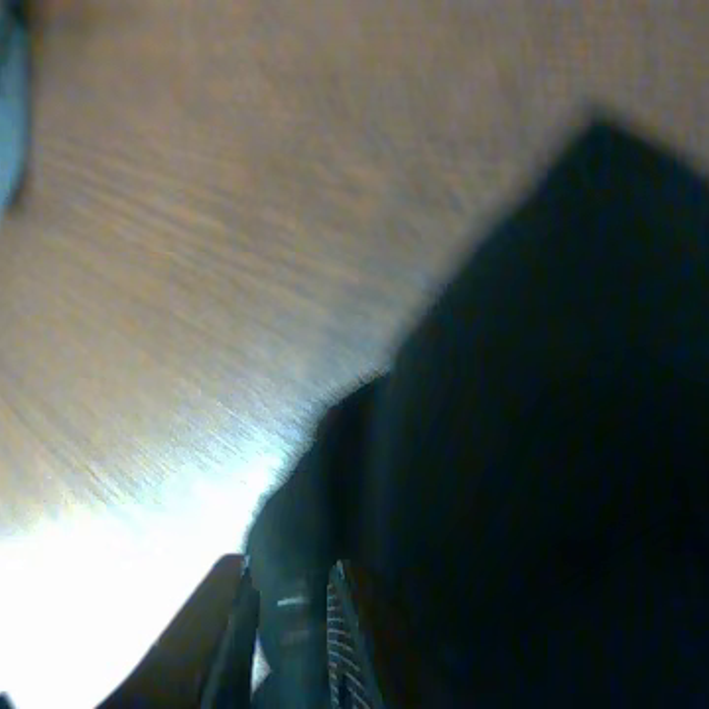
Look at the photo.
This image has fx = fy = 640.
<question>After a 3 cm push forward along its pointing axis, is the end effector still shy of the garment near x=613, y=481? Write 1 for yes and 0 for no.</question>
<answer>1</answer>
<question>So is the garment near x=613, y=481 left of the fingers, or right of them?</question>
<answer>right</answer>
